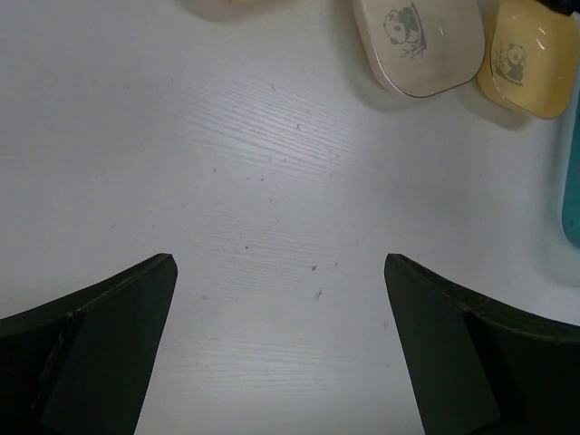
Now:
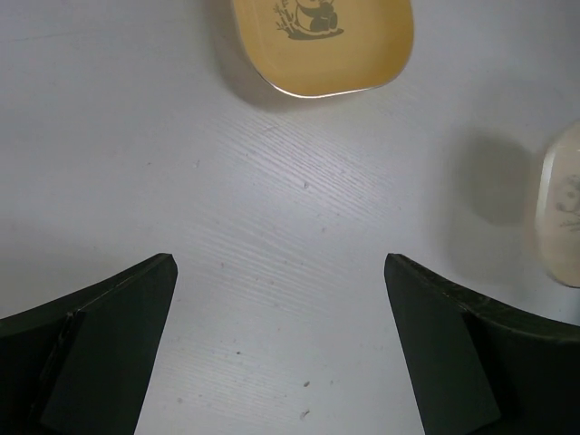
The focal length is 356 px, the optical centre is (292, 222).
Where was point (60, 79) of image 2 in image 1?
[28, 18]
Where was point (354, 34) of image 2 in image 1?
out of view
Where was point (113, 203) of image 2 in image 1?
[105, 126]
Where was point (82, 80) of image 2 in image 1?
[49, 17]
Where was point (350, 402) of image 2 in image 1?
[356, 279]
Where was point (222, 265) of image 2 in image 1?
[215, 169]
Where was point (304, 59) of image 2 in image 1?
out of view
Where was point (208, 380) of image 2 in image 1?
[226, 274]
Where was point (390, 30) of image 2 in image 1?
out of view
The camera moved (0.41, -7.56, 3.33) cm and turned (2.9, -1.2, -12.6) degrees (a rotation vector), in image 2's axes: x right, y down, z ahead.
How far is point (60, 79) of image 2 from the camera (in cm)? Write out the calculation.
Same point in image 1: (28, 18)
Lens distortion: small
Without the rotation = (28, 18) rotated by (-2.9, 1.2, 12.6) degrees = (93, -5)
Disparity in y = -5 - 79 = -84 px
Pixels from centre = -5 - 222 = -227 px
Depth = (focal length * move down - pixels from centre * move ahead) / disparity = (356 * (-7.56) - (-227) * 3.33) / (-84) = (-2691.36 - (-755.91)) / (-84) = -1935.45 / (-84) = 23.0 cm
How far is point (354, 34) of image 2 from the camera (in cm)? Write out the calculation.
Same point in image 1: out of view, so can't triangulate
Estimated depth ~ 29.3 cm
